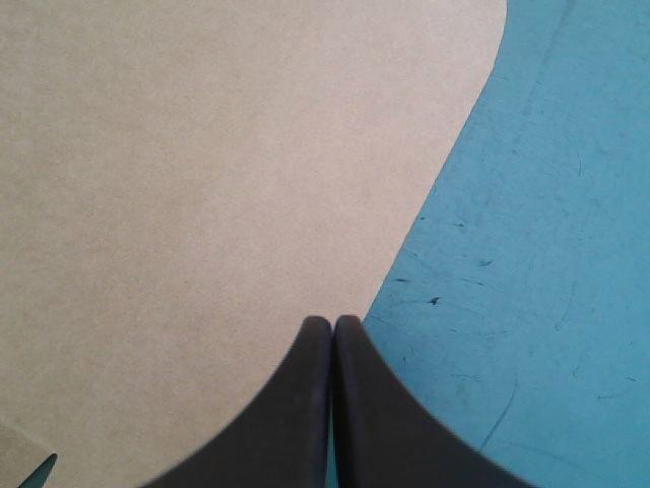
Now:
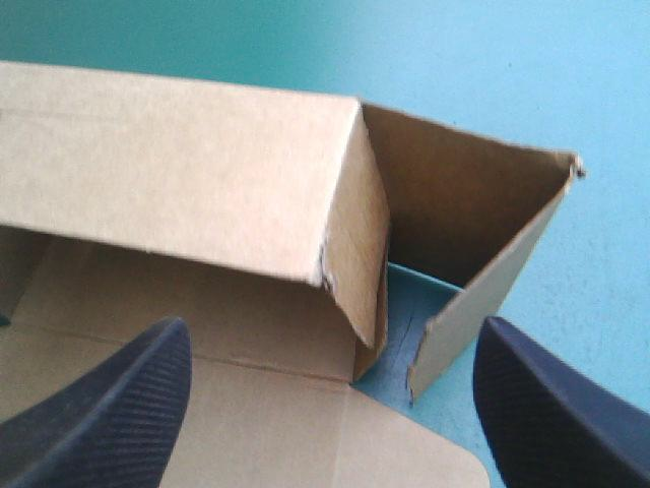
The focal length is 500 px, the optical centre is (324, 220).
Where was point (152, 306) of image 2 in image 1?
out of view
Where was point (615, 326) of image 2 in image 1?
out of view
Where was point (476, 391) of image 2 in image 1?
on the gripper
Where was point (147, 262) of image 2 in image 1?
out of view
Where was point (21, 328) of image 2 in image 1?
out of view
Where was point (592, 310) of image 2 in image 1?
out of view
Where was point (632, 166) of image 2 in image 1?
out of view
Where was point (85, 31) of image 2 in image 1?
out of view
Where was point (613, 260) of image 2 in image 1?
out of view
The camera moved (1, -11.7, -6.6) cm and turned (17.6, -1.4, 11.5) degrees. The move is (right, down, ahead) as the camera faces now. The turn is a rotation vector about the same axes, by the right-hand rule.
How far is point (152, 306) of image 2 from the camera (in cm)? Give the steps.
In image 1: out of view, so can't triangulate
Depth ~ 39.5 cm
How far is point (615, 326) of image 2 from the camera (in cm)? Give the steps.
In image 1: out of view, so can't triangulate
Depth ~ 36.5 cm
